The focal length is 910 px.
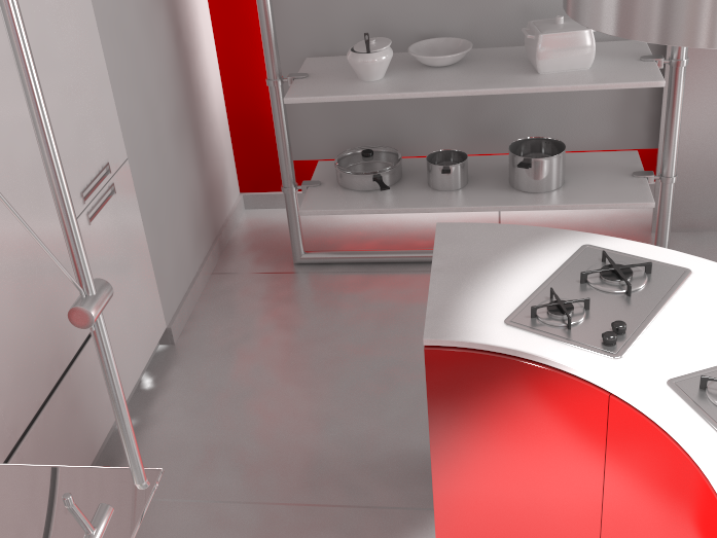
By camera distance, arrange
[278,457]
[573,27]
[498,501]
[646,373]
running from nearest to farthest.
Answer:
[646,373] < [498,501] < [278,457] < [573,27]

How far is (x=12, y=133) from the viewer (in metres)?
2.62

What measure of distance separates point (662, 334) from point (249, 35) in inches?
116

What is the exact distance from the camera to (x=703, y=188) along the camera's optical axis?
4.20 m

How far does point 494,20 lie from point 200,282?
1.77 meters

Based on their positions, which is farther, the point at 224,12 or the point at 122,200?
the point at 224,12

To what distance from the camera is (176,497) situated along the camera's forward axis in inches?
121

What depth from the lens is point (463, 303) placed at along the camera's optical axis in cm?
233

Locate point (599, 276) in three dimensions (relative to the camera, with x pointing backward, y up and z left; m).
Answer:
(-2.36, -0.02, -0.62)

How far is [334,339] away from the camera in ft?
12.5

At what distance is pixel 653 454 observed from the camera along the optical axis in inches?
76.6

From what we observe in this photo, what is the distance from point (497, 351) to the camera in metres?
2.17

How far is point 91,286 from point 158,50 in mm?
3310

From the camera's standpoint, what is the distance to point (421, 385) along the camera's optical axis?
348cm

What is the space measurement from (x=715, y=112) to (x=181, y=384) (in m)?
2.56

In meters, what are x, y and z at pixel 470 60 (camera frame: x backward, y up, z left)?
(-3.89, 0.89, -0.48)

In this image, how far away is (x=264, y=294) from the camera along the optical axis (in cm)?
416

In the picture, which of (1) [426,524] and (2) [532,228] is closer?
(2) [532,228]

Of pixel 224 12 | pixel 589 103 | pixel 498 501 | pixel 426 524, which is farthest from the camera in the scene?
pixel 224 12

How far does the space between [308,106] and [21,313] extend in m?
2.03

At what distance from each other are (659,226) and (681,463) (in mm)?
2351

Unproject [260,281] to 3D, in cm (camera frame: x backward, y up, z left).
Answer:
(-427, -6, 46)

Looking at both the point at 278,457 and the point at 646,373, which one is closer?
the point at 646,373
